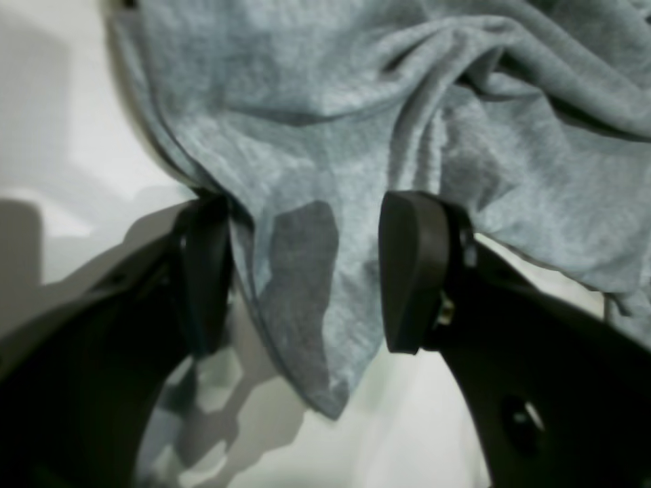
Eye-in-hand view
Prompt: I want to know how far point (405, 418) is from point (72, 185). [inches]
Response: 5.9 in

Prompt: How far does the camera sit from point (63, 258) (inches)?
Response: 3.5 in

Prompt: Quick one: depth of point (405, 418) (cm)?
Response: 15.9 cm

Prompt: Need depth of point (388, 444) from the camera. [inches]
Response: 6.2 in

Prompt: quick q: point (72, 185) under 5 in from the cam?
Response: yes

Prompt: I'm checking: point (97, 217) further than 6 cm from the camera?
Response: yes

